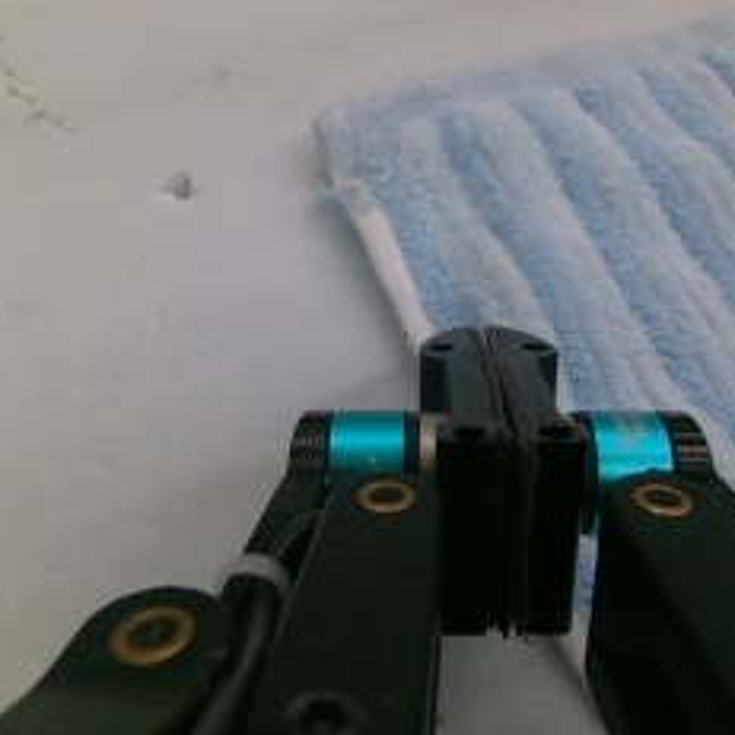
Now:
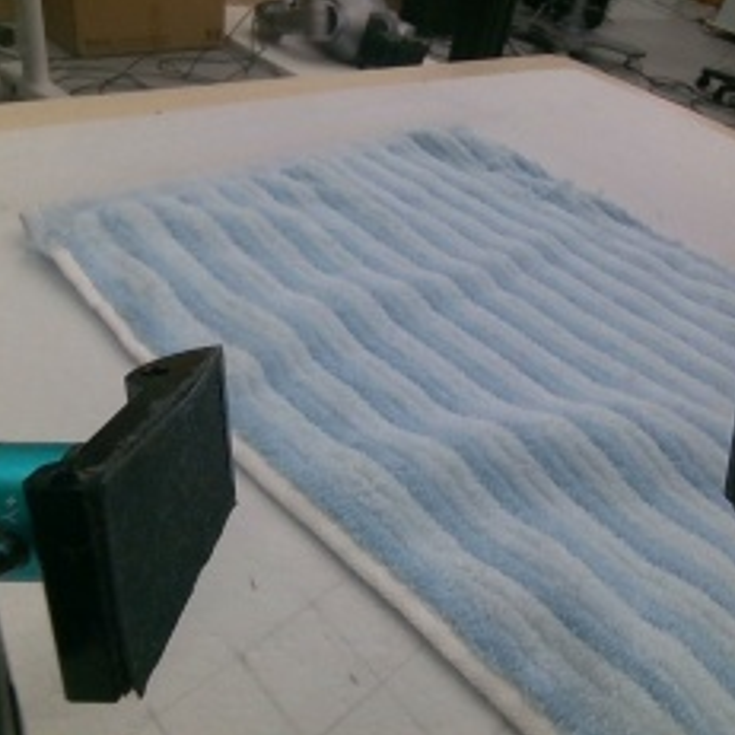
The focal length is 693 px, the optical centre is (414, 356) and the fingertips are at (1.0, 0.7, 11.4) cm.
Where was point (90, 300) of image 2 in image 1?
[415, 339]
